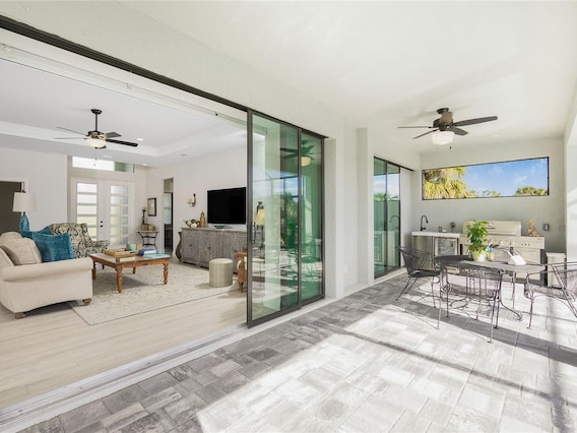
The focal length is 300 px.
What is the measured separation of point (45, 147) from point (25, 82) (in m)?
3.49

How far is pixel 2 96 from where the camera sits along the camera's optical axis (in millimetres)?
4449

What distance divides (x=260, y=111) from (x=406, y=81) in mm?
1751

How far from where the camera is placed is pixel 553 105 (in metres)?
4.26

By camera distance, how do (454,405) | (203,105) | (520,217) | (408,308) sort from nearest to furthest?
(454,405)
(203,105)
(408,308)
(520,217)

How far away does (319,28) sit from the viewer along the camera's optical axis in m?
2.51

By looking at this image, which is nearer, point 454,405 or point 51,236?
point 454,405

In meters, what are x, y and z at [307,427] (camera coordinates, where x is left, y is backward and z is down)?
(-0.11, -1.72, 1.21)

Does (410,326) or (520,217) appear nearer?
(410,326)

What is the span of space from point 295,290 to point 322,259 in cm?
73

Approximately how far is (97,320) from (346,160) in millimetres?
4195

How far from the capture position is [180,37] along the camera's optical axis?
8.19 ft

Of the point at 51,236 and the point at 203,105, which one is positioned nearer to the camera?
the point at 203,105

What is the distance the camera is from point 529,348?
9.26 ft

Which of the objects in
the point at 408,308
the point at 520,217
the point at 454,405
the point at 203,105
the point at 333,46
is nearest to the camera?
the point at 454,405

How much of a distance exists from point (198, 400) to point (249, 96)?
2.72 m

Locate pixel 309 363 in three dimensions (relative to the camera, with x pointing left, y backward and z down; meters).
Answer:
(-0.17, -2.45, 1.20)

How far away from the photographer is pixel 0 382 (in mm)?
2155

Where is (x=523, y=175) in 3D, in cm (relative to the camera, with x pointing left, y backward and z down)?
(-482, -627, -85)

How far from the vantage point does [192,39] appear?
2.58m

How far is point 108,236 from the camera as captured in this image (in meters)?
9.28

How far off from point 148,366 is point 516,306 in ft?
14.9

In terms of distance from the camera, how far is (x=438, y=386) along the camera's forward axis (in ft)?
7.05
